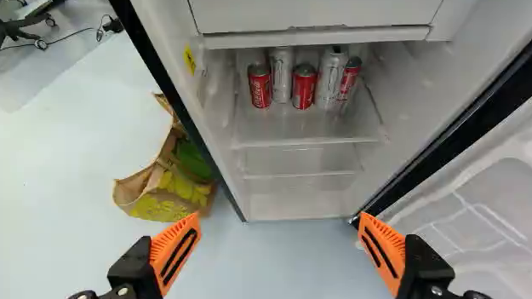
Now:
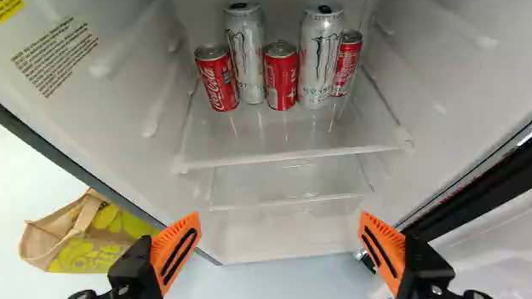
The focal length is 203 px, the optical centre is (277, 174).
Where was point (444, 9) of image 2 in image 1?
[410, 56]
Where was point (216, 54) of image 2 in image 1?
[262, 71]
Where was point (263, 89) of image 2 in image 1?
[290, 94]
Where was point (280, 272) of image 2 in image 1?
[289, 229]
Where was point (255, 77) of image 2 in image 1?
[286, 86]
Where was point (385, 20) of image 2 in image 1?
[379, 48]
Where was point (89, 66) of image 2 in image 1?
[209, 89]
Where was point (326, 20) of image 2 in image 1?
[337, 57]
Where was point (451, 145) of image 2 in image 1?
[407, 140]
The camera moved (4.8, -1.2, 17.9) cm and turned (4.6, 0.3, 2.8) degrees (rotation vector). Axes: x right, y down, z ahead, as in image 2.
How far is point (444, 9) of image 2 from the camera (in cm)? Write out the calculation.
Match in image 1: (410, 56)
Lens distortion: too large to triangulate
Depth by eye ≈ 24.1 cm
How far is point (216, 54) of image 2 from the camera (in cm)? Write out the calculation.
Match in image 1: (262, 71)
Lens distortion: small
Corrected for the turn = (262, 71) rotated by (-4.6, -0.3, -2.8) degrees = (257, 92)
Parallax in x = 257 - 216 = 41 px
Pixels from centre = 257 - 277 = -20 px
Depth = (focal length * move right - pixels from centre * move ahead) / parallax = (203 * 4.8 - (-20) * 17.9) / 41 = (974.4 - (-358)) / 41 = 1332.4 / 41 = 32.5 cm
